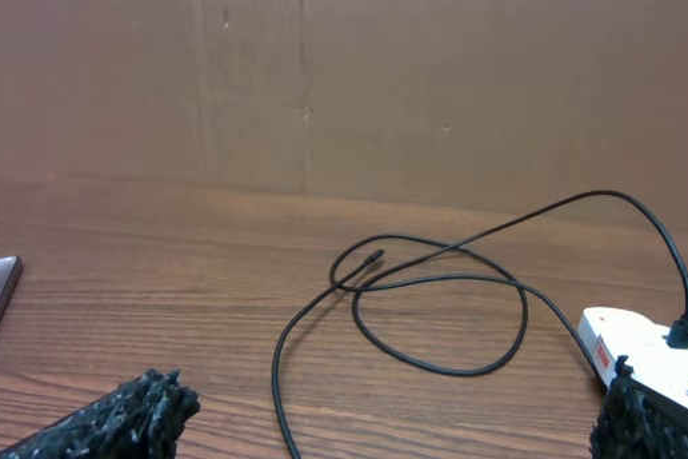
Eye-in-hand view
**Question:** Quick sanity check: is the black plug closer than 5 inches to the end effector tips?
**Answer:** no

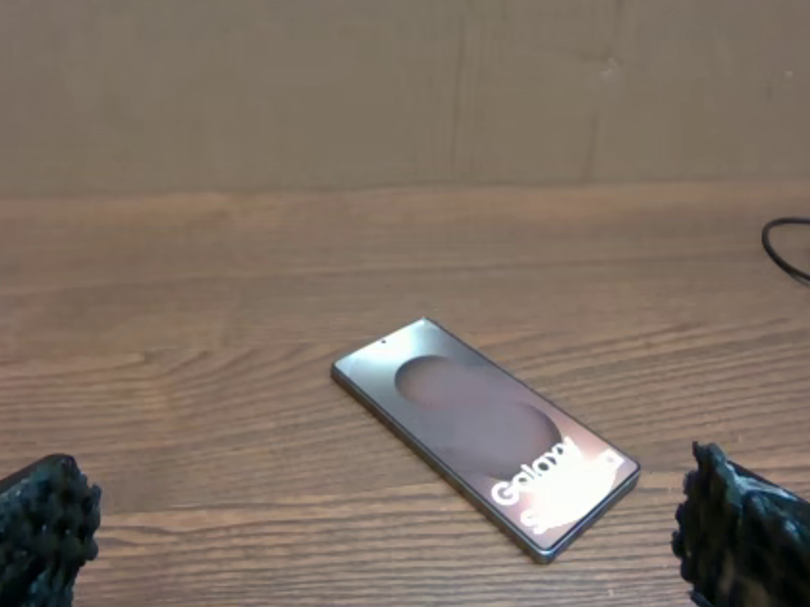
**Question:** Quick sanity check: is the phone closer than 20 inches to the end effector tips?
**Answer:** yes

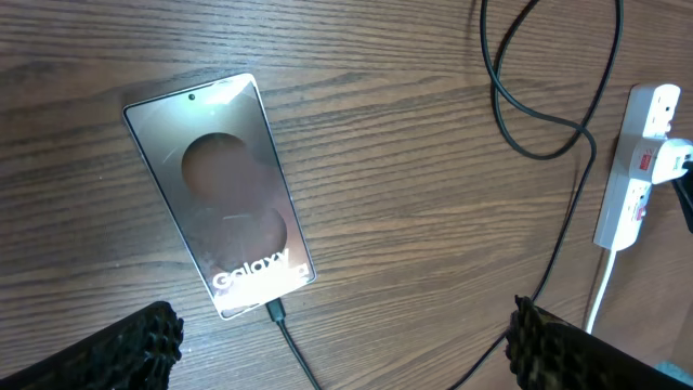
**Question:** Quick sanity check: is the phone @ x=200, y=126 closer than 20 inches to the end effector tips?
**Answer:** yes

